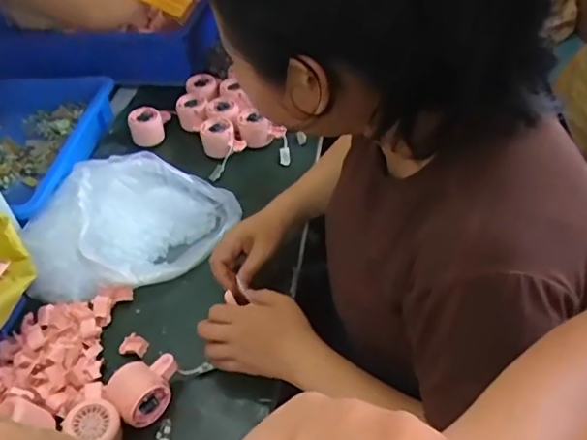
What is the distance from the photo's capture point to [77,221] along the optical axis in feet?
2.54

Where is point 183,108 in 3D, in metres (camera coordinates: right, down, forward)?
(-0.209, -0.212, 1.061)

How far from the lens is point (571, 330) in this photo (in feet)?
0.95

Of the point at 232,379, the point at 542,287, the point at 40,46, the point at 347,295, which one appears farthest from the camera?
the point at 40,46

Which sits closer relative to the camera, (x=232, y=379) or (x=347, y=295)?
(x=347, y=295)

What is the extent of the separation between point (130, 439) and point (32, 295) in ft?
0.98

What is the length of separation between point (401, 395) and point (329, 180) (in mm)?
286

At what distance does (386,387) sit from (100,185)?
50.7 centimetres

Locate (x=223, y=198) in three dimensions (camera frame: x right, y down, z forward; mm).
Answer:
(-109, -34, 870)

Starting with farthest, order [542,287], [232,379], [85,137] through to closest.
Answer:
[85,137], [232,379], [542,287]

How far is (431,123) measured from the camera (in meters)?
0.43

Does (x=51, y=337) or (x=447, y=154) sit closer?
(x=447, y=154)

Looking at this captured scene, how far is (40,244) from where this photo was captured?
802mm

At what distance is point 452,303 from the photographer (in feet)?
1.41

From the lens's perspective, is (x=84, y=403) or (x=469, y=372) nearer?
(x=469, y=372)

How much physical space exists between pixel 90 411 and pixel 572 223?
513 mm

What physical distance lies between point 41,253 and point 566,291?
0.68m

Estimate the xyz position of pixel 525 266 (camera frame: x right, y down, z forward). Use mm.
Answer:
(167, 33, 404)

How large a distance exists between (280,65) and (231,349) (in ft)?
1.15

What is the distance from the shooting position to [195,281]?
0.82 metres

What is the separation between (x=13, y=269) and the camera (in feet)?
2.39

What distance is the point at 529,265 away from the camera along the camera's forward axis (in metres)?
0.41

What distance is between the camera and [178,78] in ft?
3.85
